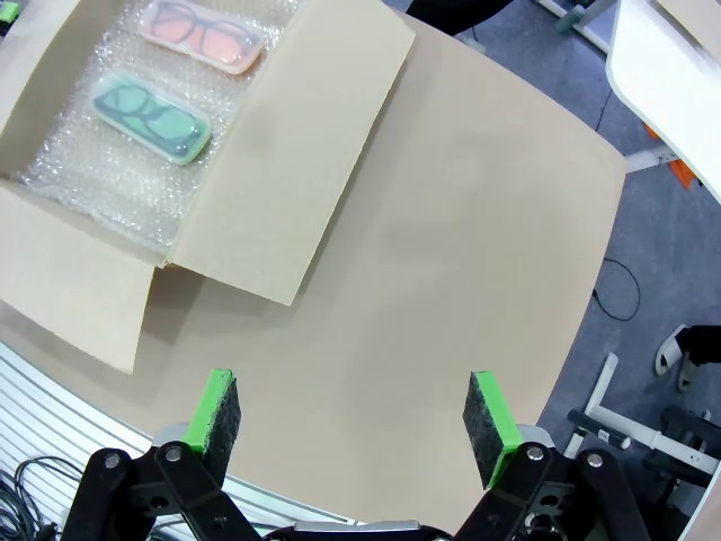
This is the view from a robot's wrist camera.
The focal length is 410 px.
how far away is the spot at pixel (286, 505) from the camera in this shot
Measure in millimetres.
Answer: Close to 590 millimetres.
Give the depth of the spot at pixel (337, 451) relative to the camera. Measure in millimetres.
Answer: That's 443 millimetres.
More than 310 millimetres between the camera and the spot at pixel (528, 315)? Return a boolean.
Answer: True
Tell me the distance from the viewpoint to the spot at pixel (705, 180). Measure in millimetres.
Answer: Around 550 millimetres.
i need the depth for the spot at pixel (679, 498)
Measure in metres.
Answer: 1.418 metres, roughly.
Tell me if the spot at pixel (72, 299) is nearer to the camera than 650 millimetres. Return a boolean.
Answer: True
